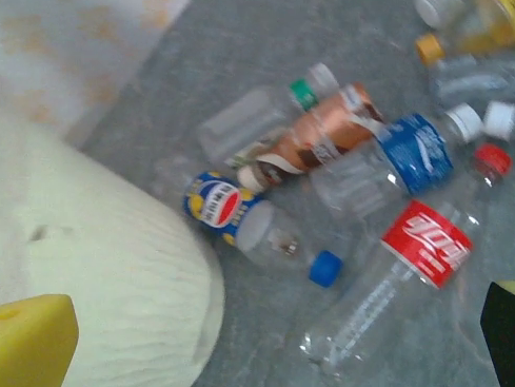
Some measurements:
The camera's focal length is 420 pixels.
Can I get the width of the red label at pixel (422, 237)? 5.9 centimeters
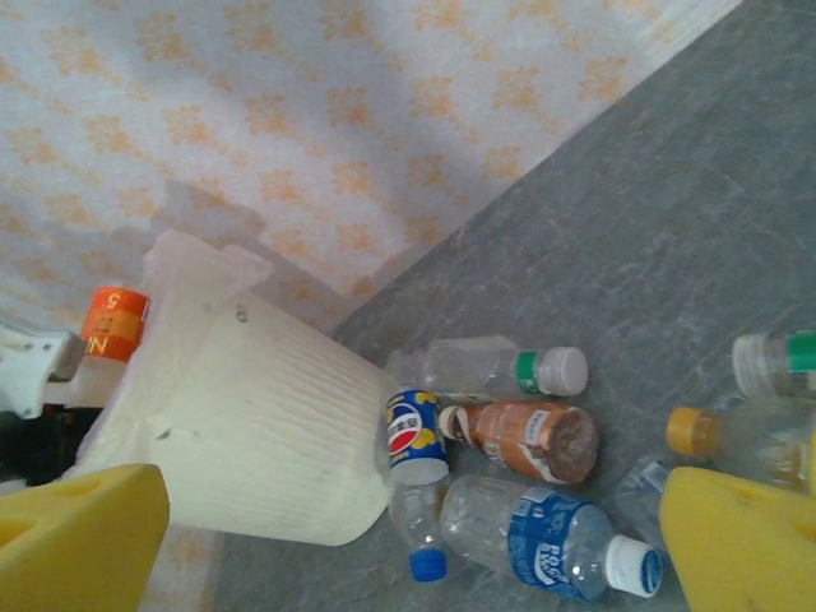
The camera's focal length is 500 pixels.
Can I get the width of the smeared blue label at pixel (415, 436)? 4.8 centimeters
